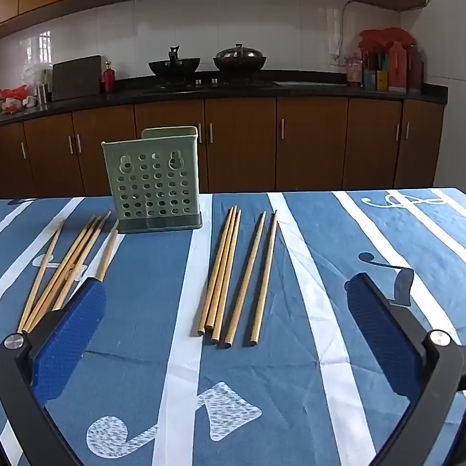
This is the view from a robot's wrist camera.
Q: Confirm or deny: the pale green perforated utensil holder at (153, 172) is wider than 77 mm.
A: Yes
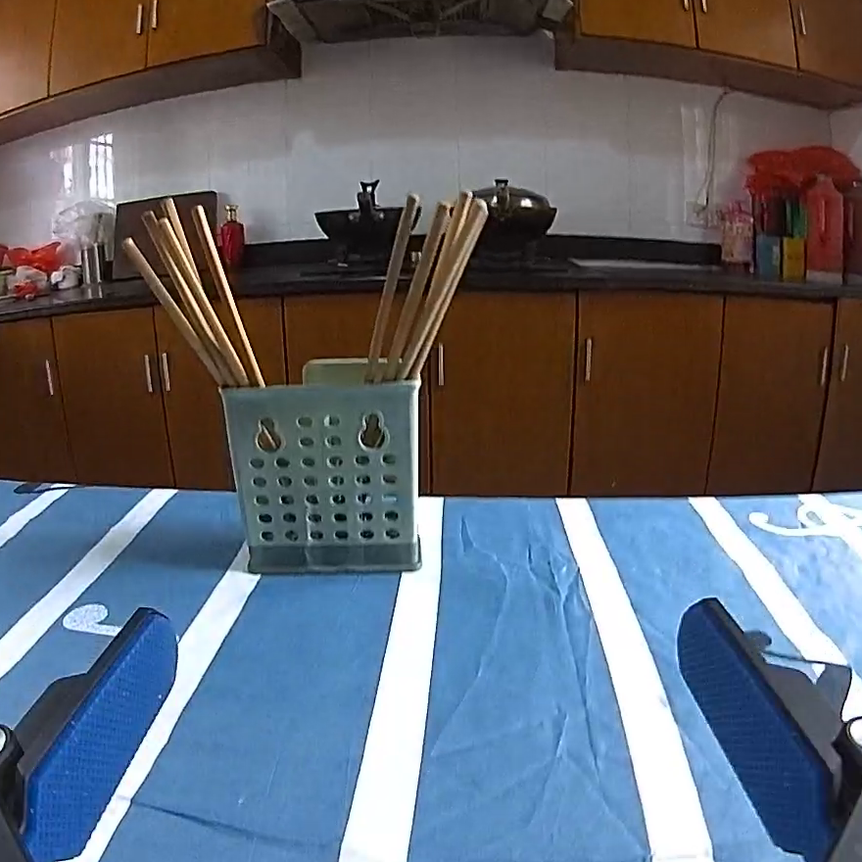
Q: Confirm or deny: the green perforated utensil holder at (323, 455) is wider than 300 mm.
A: No
